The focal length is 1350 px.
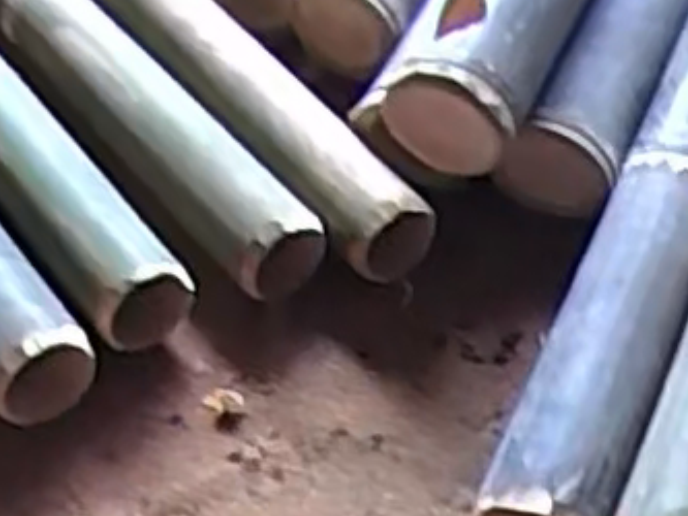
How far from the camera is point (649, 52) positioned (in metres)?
0.806

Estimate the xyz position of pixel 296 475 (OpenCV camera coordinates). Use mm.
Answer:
(-24, 113, 712)

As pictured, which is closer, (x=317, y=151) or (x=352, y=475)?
(x=352, y=475)

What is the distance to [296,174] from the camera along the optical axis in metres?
0.781

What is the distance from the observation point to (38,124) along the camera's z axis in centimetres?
83.2

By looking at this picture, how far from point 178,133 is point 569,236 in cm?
24.1

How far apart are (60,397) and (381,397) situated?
6.64 inches

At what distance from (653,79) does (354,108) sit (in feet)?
0.598

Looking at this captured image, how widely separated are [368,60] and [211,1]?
0.113 meters

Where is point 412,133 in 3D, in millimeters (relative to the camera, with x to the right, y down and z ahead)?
(37, -68, 737)

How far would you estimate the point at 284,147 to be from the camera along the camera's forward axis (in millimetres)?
793

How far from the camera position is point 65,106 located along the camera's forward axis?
845 millimetres

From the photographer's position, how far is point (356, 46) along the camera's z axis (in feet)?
2.781

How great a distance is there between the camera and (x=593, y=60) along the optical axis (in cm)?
78.1

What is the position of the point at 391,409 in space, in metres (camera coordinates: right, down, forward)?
(0.026, 0.081, 0.731)

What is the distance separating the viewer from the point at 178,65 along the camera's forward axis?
33.68 inches

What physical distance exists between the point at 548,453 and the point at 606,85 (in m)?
0.247

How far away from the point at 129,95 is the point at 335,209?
0.165 meters

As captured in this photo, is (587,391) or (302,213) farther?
(302,213)

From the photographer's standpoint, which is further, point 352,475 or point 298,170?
point 298,170

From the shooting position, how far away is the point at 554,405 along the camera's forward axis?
0.658 m
